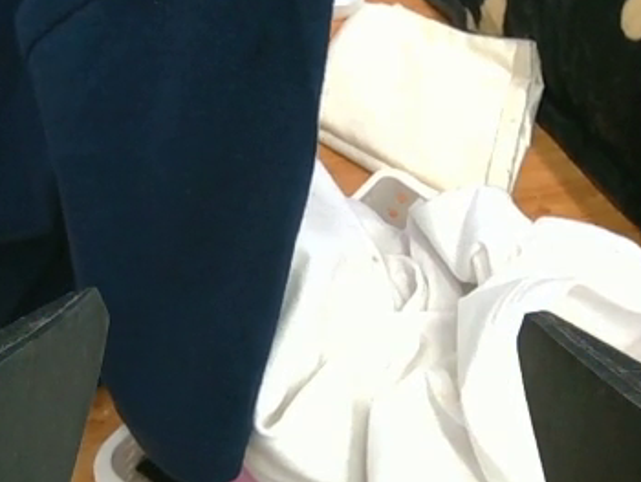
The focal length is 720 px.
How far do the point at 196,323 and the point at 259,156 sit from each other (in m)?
0.062

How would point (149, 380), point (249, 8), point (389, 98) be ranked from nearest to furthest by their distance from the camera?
point (249, 8) → point (149, 380) → point (389, 98)

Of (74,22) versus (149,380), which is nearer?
(74,22)

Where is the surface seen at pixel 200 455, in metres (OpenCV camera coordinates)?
(-0.042, 0.075, 0.251)

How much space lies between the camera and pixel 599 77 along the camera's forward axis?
649 mm

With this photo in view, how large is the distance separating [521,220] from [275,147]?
0.172 meters

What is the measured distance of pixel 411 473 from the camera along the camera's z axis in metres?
0.268

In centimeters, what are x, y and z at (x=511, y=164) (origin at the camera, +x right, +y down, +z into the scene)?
(17.7, -7.1, 66.4)

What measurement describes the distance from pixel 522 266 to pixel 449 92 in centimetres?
43.4

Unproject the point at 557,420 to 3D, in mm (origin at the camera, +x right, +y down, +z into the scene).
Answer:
(42, 31, 126)

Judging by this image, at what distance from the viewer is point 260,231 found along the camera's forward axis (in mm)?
206

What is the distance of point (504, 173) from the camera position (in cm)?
65.4

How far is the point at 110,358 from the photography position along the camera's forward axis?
9.65 inches

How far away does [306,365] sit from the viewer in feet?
0.921

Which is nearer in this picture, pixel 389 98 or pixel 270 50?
pixel 270 50

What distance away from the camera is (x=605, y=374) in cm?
10.6

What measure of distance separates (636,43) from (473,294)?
0.419 meters

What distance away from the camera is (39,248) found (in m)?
0.286

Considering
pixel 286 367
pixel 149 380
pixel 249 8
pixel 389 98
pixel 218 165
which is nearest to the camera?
pixel 249 8

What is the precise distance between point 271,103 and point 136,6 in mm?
41

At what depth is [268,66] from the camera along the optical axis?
177 millimetres

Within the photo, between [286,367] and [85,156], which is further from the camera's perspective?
[286,367]

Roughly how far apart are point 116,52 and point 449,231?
189 millimetres
